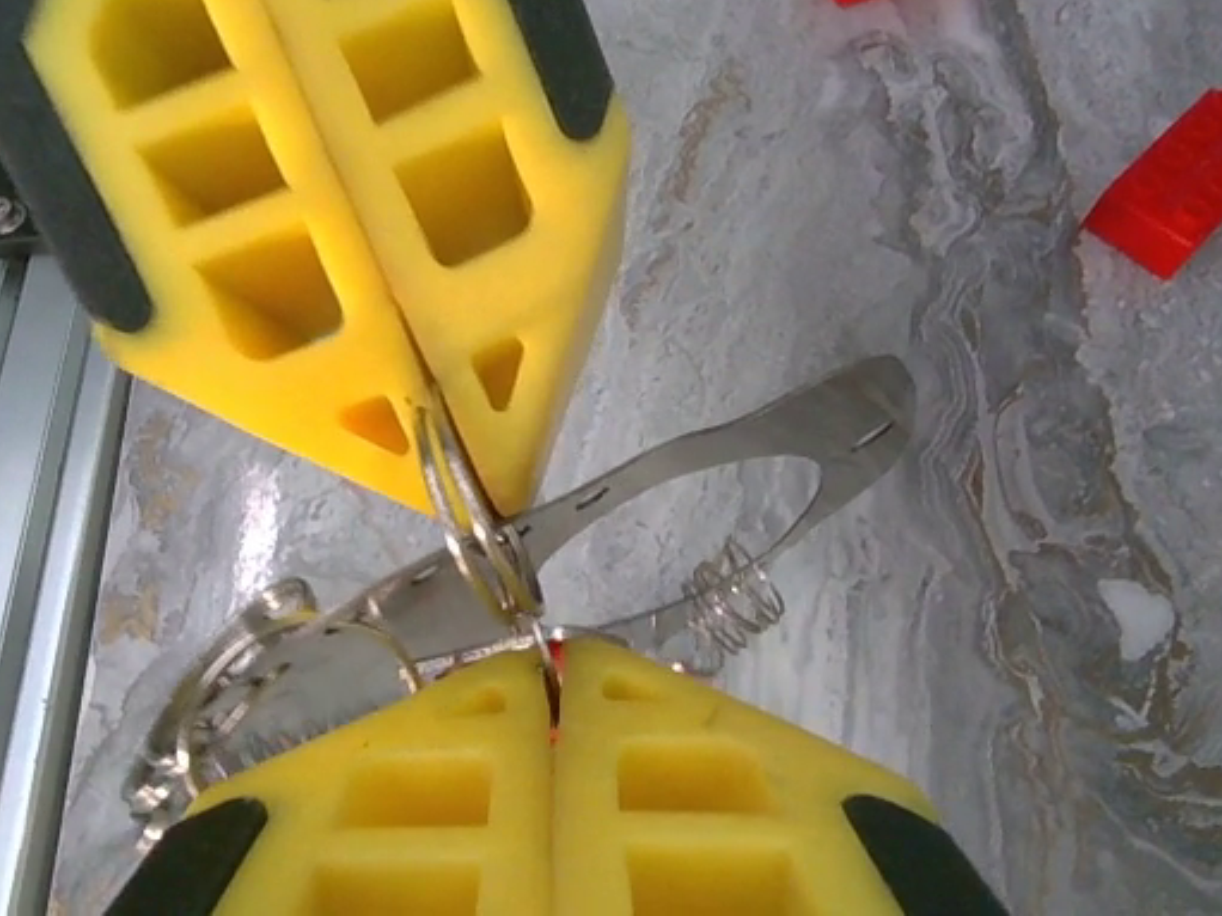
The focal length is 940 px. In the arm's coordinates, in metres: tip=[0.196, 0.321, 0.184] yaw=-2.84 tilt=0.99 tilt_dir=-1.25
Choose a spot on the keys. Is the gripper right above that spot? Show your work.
Keys: at (479, 546)
Where the gripper would land: (575, 825)
Offset right in the picture ≈ -0.007 m
Offset up in the picture ≈ 0.013 m
Picture right, in the arm's axes = (cos(yaw), sin(yaw)) = (cos(-2.84), sin(-2.84)) = (-0.955, -0.297)
Picture up, in the arm's axes = (-sin(yaw), cos(yaw)) = (0.297, -0.955)
Move = offset right * picture right + offset up * picture up = -0.007 * (-0.955, -0.297) + 0.013 * (0.297, -0.955) = (0.011, -0.010) m
New position = tip + move = (0.196, 0.321) + (0.011, -0.010) = (0.207, 0.311) m
Distance to move = sqrt(0.011^2 + (-0.010)^2) = 0.015 m
Lined up (within 0.02 m)? 0.015 < 0.02, so yes
